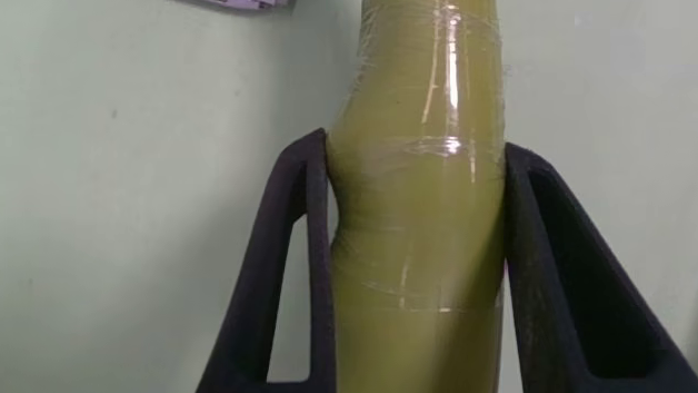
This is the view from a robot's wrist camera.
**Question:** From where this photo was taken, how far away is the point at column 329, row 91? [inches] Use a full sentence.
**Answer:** The distance from the camera to the point at column 329, row 91 is 6.4 in.

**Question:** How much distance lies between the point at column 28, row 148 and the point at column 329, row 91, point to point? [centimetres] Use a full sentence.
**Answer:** The estimated distance from the point at column 329, row 91 to the point at column 28, row 148 is 6.9 cm.

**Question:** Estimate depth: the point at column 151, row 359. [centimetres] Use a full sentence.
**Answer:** In camera coordinates, the point at column 151, row 359 has a depth of 16.5 cm.

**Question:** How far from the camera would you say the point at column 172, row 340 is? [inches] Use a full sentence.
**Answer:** The depth of the point at column 172, row 340 is 6.5 in.

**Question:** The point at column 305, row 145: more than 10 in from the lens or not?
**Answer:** No.

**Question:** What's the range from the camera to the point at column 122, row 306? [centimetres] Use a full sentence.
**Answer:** The camera sees the point at column 122, row 306 at a depth of 16.4 cm.

